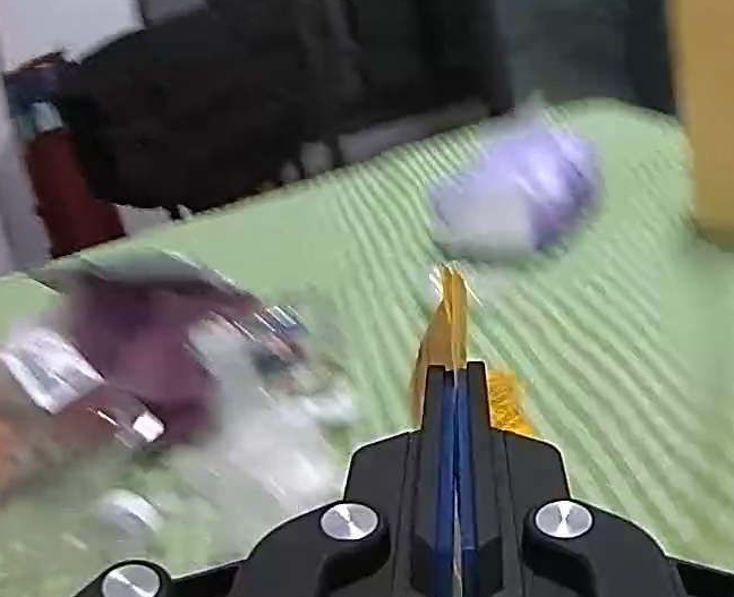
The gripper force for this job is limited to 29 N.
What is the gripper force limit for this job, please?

It is 29 N.

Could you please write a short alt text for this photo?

A blurry wrist-camera view of a black gripper over a green striped surface with assorted items on it.

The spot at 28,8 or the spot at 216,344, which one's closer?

the spot at 216,344

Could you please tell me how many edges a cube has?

A cube has twelve edges.

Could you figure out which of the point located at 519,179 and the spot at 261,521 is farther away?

the point located at 519,179

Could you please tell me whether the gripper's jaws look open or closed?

The jaws look closed, or very nearly so, with their blue inner faces close together.

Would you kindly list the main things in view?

In view are a black gripper, something orange-yellow at its jaws, a blurred purple and white item, a cluster of shiny plastic-looking items, a yellow-tan object at the right edge and a green striped surface.

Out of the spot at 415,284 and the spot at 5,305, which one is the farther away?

the spot at 5,305

